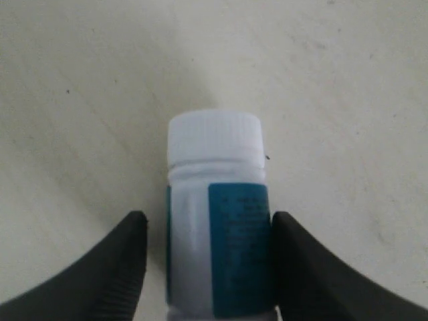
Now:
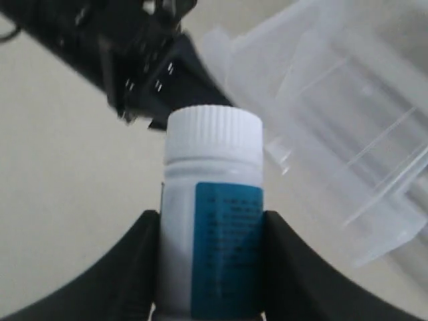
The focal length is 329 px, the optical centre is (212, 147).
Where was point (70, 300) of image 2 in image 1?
on the gripper
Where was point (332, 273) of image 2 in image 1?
on the gripper
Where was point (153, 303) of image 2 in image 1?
on the gripper
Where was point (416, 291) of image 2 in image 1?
out of view
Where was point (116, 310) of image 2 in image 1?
on the gripper
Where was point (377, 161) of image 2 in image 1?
out of view
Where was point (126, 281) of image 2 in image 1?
on the gripper
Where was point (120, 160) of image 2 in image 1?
out of view
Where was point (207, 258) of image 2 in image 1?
moved
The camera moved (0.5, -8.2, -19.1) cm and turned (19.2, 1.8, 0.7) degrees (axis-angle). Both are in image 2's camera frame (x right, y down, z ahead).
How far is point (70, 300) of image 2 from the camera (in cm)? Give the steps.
Same point in image 1: it moves with the camera, so can't triangulate
Depth by eye ~ 6.5 cm
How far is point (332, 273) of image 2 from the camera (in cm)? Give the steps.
Same point in image 1: it moves with the camera, so can't triangulate
Depth by eye ~ 7.9 cm
